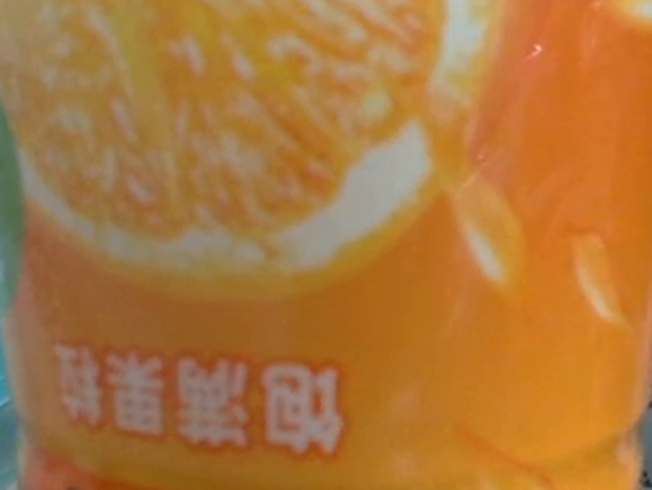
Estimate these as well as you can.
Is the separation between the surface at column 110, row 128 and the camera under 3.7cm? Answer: no
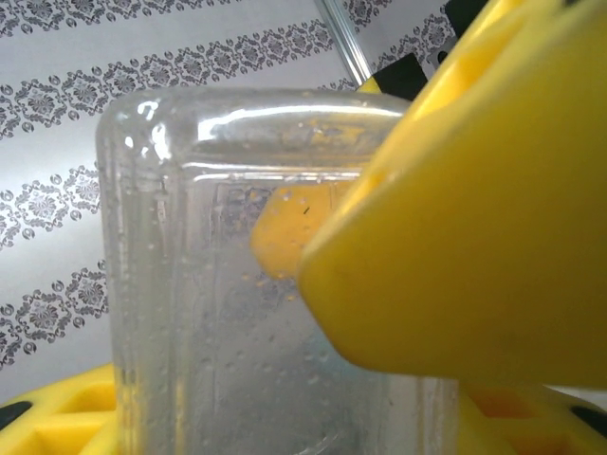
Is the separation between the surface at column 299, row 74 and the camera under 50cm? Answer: no
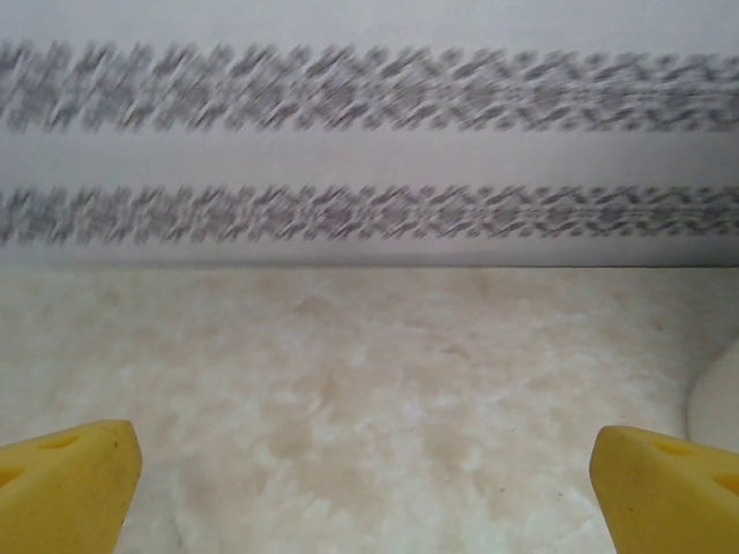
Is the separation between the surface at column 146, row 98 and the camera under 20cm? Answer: no
